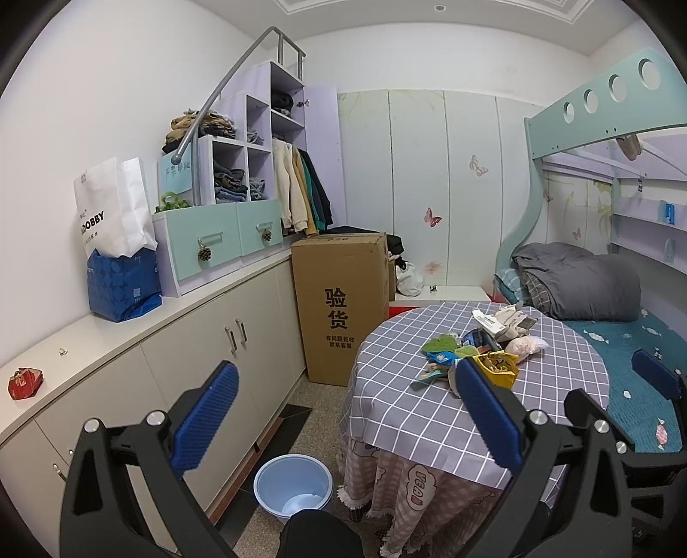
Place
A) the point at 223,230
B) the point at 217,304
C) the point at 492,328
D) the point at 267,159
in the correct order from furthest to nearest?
the point at 267,159
the point at 223,230
the point at 217,304
the point at 492,328

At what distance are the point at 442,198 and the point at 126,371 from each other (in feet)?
6.335

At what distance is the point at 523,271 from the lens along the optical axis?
139.1cm

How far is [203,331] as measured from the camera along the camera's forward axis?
0.768 m

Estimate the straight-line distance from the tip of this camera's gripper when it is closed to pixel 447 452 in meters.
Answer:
0.276

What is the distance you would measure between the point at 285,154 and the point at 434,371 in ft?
4.571

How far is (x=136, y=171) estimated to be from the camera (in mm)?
600

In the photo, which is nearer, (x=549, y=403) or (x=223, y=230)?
(x=549, y=403)

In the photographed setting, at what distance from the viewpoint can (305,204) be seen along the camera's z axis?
1449mm

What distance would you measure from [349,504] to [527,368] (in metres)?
0.509

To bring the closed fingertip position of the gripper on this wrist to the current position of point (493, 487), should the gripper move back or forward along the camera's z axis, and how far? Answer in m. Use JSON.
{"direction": "forward", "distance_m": 0.093}

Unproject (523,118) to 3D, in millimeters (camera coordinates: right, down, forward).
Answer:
(1313, -1244, 1317)

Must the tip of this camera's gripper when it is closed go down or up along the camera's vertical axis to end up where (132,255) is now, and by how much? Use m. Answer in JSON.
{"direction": "up", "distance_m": 0.127}

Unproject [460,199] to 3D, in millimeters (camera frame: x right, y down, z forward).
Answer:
(808, -618, 1667)

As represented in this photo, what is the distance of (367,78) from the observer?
153.2cm

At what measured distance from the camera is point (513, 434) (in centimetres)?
6.1

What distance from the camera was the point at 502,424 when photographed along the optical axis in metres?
0.068

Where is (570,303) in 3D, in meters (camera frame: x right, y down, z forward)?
(1.185, 0.088, 1.018)

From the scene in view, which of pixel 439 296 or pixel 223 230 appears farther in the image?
pixel 439 296

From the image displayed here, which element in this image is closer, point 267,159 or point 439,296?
point 267,159

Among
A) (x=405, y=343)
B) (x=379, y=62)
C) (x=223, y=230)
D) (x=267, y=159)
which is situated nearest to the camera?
(x=405, y=343)

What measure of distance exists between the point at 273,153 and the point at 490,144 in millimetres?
1468

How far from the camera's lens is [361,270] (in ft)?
4.106

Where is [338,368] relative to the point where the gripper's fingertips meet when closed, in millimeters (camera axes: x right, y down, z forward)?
(-40, 429, 1329)

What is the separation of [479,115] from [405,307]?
1499mm

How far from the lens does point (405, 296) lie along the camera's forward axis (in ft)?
5.658

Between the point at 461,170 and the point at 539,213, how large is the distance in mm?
680
